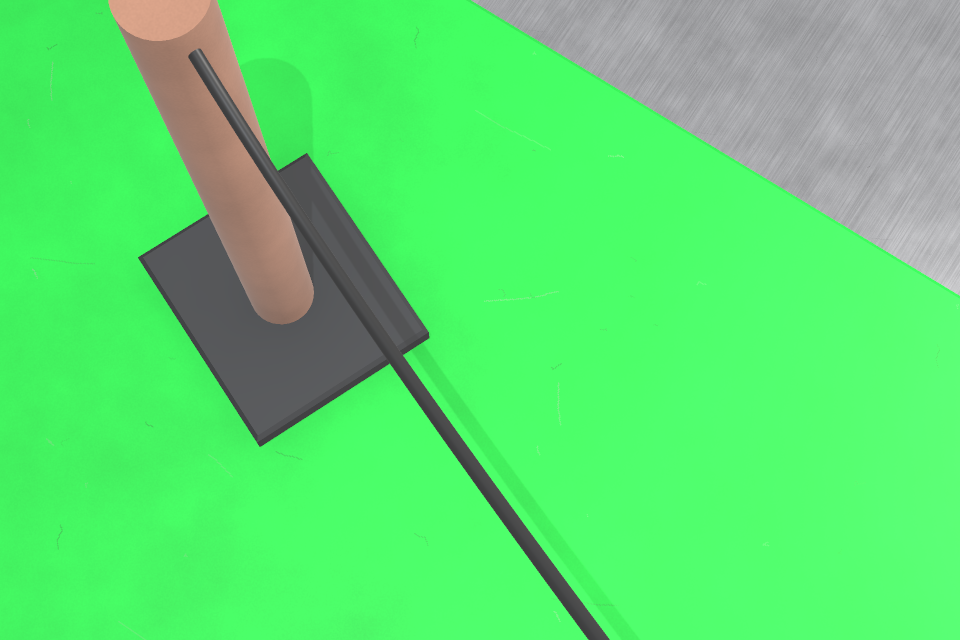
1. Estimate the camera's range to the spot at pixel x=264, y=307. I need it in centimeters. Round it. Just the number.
75
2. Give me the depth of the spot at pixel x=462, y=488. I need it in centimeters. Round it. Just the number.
77
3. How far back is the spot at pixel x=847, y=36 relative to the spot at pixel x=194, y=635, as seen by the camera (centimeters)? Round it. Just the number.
94
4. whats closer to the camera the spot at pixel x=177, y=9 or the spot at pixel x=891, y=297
spot at pixel x=177, y=9
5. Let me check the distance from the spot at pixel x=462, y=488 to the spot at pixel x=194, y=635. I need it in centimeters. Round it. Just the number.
13
